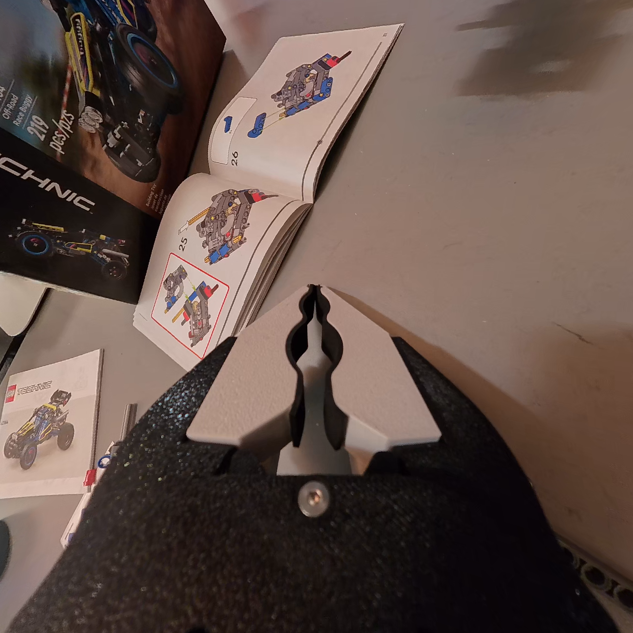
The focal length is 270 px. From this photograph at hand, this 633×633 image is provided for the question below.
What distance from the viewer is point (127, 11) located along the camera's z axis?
17.2cm

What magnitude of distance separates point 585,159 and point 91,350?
34.3 cm

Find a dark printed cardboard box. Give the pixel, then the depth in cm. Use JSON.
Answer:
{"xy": [85, 137], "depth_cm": 16.2}

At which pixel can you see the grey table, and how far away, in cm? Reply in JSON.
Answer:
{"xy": [479, 222], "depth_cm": 12.9}

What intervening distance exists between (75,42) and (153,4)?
0.073 meters

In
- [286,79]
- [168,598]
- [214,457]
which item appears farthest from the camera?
[286,79]

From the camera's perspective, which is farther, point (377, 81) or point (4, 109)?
point (377, 81)

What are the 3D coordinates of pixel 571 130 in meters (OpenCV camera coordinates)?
(0.117, -0.086, 0.122)

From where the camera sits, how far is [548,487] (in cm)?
9.9

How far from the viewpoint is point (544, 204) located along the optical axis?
0.120 meters

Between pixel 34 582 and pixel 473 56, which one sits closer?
pixel 473 56

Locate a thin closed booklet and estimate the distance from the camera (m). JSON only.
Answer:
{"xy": [47, 424], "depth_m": 0.221}

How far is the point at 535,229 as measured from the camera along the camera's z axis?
4.70 inches

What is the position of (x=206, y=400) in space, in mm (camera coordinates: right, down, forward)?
(-31, 23, 74)

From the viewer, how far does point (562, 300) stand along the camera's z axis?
11.0cm

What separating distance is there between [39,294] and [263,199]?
0.278m

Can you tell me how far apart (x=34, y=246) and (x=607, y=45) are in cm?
31.0

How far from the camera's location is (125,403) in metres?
0.196

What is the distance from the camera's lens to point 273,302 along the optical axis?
0.545 feet

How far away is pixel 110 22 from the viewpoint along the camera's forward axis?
0.165 m

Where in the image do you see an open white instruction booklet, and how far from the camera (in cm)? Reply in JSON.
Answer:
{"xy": [274, 143], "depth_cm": 17.7}
